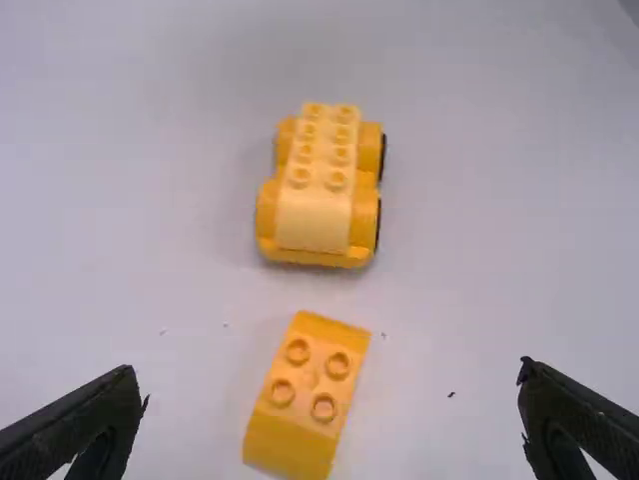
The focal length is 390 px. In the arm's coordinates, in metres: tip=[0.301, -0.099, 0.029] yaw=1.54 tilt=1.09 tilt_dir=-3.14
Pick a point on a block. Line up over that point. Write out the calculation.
Block: at (307, 394)
Spot straight below the gripper: (339, 427)
Error right in the picture ≈ -0.011 m
Error up in the picture ≈ 0.011 m
Picture right, in the arm's axes = (cos(yaw), sin(yaw)) = (cos(1.54), sin(1.54)) = (0.031, 1.000)
Picture up, in the arm's axes = (-sin(yaw), cos(yaw)) = (-1.000, 0.031)
Move = error right × picture right + error up × picture up = -0.011 × (0.031, 1.000) + 0.011 × (-1.000, 0.031) = (-0.011, -0.011) m
Target = tip + move = (0.301, -0.099) + (-0.011, -0.011) = (0.290, -0.110) m
Distance to move = √((-0.011)² + (-0.011)²) = 0.016 m
Lined up already (within 0.02 m)? 0.016 < 0.02, so yes
